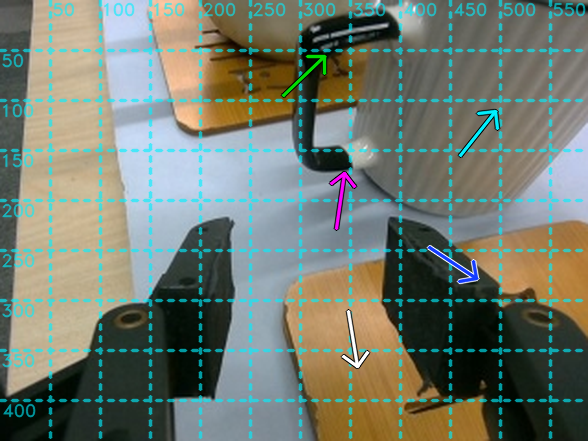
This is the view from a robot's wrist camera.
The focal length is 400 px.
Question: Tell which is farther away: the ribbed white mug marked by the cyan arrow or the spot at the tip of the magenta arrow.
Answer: spot at the tip of the magenta arrow

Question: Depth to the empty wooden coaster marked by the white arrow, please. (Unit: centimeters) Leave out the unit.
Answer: 13.3

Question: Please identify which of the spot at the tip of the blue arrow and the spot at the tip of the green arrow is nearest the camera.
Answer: spot at the tip of the blue arrow

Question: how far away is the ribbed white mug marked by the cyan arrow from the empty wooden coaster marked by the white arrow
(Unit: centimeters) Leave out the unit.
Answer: 9.4

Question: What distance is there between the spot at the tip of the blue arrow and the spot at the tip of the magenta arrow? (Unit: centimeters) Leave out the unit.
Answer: 12.5

